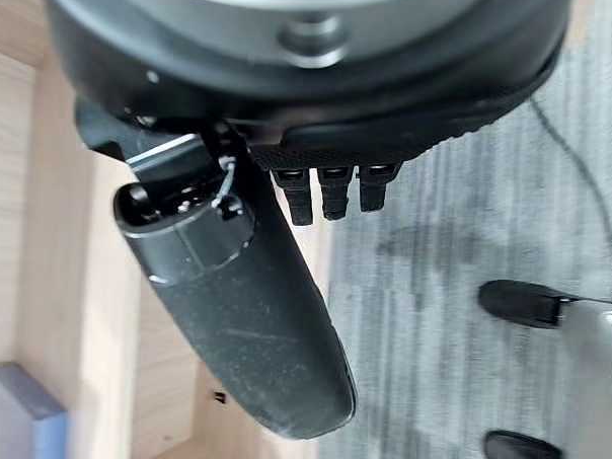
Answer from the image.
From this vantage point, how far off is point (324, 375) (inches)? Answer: 3.5 in
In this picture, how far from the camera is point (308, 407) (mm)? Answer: 89 mm
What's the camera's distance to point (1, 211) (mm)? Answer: 481 mm
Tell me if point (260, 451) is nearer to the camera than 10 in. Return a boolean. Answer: False
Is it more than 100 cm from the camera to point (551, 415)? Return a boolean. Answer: False
